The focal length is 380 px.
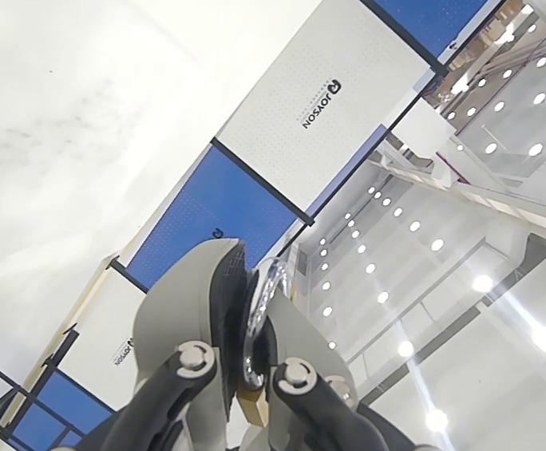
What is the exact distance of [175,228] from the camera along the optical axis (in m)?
3.667

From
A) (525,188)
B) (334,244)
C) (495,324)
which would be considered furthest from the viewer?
(334,244)

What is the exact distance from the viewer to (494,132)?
35.371ft

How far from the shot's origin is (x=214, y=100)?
0.483 metres

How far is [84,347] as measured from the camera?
458.6 cm

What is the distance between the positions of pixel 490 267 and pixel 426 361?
2.634 meters

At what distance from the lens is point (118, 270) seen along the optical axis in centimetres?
390.6

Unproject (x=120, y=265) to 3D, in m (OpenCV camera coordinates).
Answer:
(-1.586, 0.406, 3.876)

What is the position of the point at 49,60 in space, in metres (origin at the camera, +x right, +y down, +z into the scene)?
(-0.109, -0.081, 0.189)

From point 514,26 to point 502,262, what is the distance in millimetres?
7168

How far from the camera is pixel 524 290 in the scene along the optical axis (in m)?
8.367

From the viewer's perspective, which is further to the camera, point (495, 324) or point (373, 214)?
point (373, 214)

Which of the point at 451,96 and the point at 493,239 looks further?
the point at 451,96

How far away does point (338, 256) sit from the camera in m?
11.627

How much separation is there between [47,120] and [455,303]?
9.906 m

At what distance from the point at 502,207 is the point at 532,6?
6069 mm

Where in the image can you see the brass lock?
[254,411]

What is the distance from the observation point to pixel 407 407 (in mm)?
8245
